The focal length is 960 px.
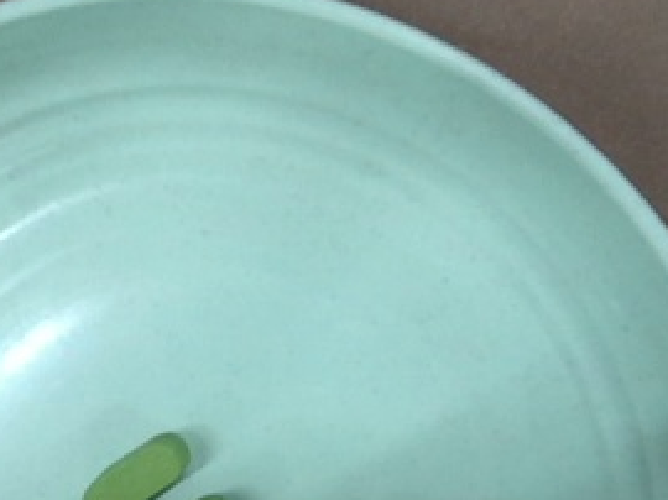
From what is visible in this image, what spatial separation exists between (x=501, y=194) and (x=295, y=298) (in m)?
0.040

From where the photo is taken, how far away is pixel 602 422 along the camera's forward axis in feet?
0.549

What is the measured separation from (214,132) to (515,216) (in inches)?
2.11

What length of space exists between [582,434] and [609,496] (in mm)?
12

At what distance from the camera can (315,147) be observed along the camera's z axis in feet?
0.554

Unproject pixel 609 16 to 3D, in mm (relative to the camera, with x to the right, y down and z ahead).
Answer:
(46, -39, 173)

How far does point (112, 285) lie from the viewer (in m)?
0.176

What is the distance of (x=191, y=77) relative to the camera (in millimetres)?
164

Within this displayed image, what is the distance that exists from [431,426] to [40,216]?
0.081m

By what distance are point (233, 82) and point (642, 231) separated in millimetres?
69

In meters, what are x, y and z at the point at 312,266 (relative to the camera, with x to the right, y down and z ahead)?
(-0.004, 0.003, 0.173)

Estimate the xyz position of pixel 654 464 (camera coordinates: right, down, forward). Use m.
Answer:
(0.054, 0.036, 0.163)

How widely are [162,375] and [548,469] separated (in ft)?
0.237

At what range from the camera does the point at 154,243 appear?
17.5 cm

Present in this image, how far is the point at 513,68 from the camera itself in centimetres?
17.4

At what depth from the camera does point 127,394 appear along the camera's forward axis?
17.7 centimetres

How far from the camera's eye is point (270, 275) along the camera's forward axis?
0.174 metres

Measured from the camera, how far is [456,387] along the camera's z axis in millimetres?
172
